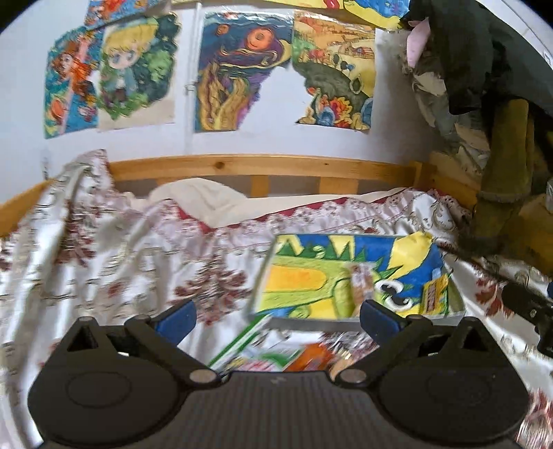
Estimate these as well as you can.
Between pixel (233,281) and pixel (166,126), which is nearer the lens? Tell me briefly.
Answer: Pixel (233,281) is nearer the lens.
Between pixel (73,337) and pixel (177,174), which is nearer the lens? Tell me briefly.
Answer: Pixel (73,337) is nearer the lens.
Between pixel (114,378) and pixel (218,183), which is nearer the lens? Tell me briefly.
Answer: Pixel (114,378) is nearer the lens.
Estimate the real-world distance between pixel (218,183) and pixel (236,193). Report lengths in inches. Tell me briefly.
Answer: ~2 inches
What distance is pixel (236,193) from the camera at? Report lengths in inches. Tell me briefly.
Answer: Somewhere near 26 inches.
